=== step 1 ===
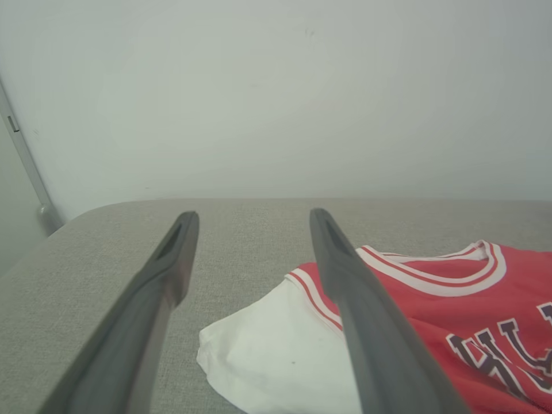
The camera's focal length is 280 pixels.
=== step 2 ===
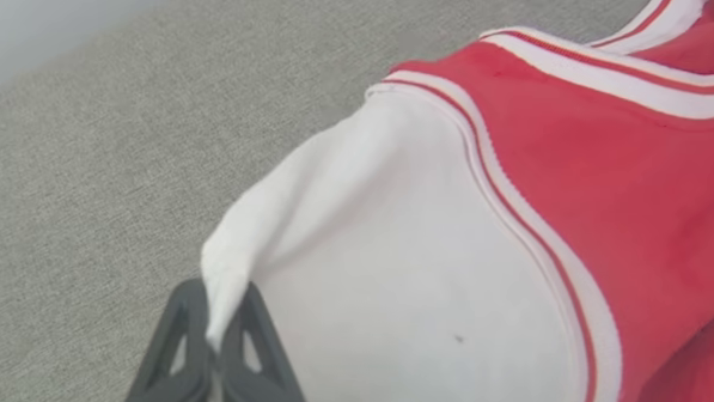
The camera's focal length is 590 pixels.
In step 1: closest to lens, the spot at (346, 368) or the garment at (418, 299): spot at (346, 368)
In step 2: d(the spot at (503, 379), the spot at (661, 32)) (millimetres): 220
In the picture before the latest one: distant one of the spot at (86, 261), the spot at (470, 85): spot at (470, 85)
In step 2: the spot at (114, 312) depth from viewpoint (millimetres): 231
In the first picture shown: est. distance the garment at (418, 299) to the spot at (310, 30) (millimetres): 478
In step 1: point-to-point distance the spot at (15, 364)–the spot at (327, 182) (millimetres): 569
